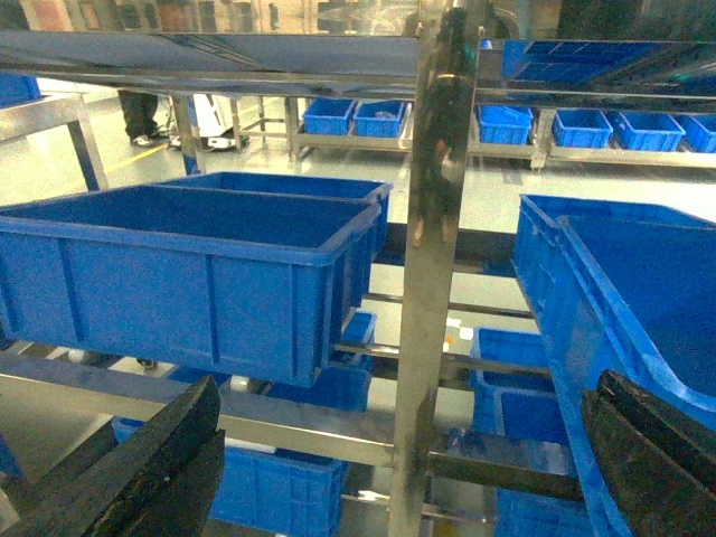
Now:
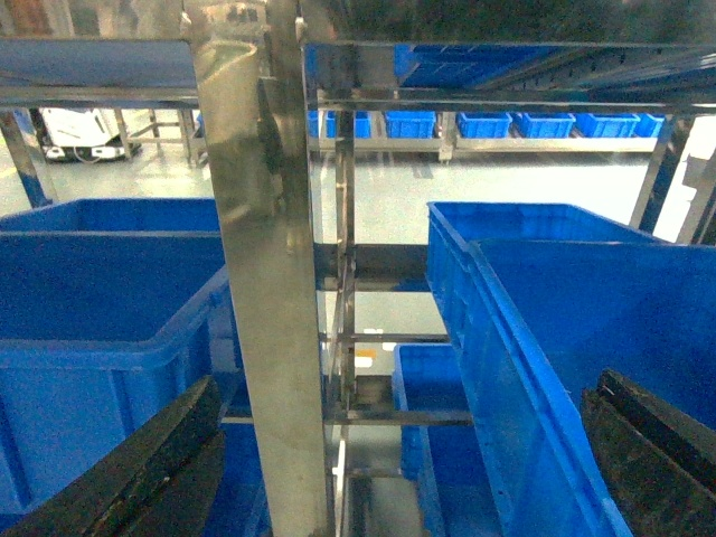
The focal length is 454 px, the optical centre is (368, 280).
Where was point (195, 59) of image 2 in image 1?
[419, 45]
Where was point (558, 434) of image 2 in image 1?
[619, 334]
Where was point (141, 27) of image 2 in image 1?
[395, 27]
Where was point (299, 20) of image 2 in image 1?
[480, 27]
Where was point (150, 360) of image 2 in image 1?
[318, 260]
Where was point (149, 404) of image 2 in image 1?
[310, 296]
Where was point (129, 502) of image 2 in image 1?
on the gripper
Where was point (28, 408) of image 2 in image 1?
[228, 291]
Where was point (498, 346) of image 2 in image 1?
[577, 292]
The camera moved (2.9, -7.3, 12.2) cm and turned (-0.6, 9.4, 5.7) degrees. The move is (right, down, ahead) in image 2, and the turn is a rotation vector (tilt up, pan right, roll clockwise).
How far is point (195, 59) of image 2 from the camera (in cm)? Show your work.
Same point in image 1: (419, 45)
Lens distortion: small
Corrected for the turn = (419, 45) rotated by (0.6, -9.4, -5.7) degrees = (321, 39)
Shift in x = 321 − 195 = 126 px
Pixels from centre = 321 − 368 = -47 px
Depth = (focal length × move right − pixels from centre × move ahead) / shift = (454 × 2.9 − (-47) × 12.2) / 126 = (1316.6 − (-573.4)) / 126 = 1890 / 126 = 15.0 cm
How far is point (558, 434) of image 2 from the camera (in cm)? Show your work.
Same point in image 1: (619, 334)
Lens distortion: small
Corrected for the turn = (619, 334) rotated by (0.6, -9.4, -5.7) degrees = (532, 306)
Shift in y = 306 − 434 = -128 px
Pixels from centre = 306 − 280 = 26 px
Depth = (focal length × move down − pixels from centre × move ahead) / shift = (454 × (-7.3) − 26 × 12.2) / (-128) = (-3314.2 − 317.2) / (-128) = -3631.4 / (-128) = 28.4 cm
